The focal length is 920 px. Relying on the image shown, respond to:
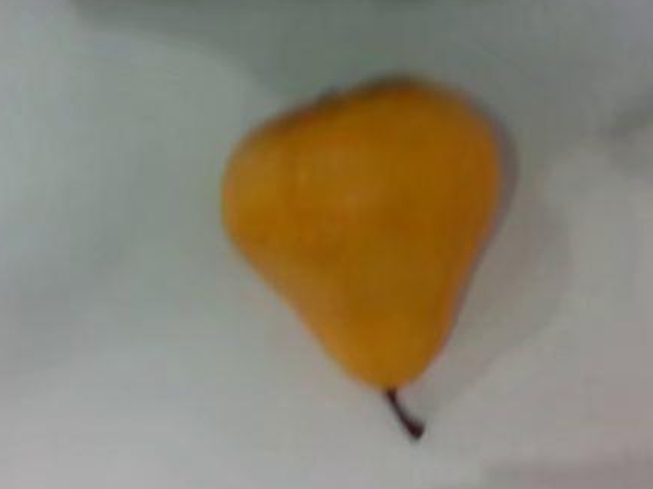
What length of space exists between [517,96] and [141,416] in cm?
15.5

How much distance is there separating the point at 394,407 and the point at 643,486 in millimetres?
74

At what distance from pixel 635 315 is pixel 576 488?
53mm

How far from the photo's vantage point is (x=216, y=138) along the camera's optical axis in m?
0.30

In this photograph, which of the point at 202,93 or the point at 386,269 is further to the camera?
the point at 202,93

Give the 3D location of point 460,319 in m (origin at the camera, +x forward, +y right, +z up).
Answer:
(0.284, 0.041, -0.023)

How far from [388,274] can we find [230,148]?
8.6cm

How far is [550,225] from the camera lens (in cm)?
28.5

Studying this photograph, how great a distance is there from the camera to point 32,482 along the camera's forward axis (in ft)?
0.95

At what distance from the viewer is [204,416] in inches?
11.38

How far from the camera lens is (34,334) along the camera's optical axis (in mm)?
296

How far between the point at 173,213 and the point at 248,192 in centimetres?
6.1

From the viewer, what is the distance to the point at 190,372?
0.955 feet

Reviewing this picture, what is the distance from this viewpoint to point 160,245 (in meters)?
0.30

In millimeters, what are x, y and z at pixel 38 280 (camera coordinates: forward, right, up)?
(299, -94, -12)

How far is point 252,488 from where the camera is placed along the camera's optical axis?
285 mm

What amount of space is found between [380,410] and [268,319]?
44 millimetres

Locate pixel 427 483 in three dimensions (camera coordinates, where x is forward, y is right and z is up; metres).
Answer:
(0.281, 0.030, -0.071)

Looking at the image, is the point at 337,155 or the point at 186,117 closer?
the point at 337,155

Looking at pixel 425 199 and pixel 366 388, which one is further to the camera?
pixel 366 388

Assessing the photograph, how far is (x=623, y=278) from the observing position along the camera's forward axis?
282mm
